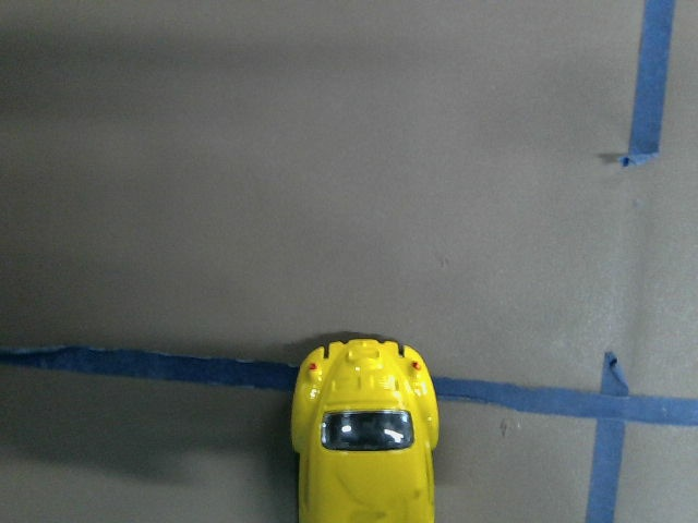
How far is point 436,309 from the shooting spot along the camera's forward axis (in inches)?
6.92

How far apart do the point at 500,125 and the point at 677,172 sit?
6.3 centimetres

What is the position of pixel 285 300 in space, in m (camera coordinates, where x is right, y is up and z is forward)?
(-0.023, -0.014, 0.176)

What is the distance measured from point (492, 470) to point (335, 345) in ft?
0.241

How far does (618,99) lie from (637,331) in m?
0.080

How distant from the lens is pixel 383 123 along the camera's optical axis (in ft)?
0.564

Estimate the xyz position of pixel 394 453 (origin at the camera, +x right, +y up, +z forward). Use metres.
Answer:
(0.012, -0.054, 0.141)

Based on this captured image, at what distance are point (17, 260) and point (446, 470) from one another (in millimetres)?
168

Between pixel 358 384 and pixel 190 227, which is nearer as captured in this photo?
pixel 358 384

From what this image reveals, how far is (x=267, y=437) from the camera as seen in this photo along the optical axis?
0.179m

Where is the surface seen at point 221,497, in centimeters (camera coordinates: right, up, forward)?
(-4.6, -8.5, 18.0)

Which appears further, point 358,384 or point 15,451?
point 15,451

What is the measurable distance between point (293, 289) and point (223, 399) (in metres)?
0.047

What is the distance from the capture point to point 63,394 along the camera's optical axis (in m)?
0.178

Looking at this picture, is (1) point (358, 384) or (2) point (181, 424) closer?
(1) point (358, 384)

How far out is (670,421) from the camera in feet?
0.584

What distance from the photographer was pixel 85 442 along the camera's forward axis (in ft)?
0.589

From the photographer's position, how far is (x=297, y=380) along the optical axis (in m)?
0.163

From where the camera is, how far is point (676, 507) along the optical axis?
0.590 feet

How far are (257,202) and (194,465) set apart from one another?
0.097 meters

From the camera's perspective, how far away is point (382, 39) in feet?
0.559
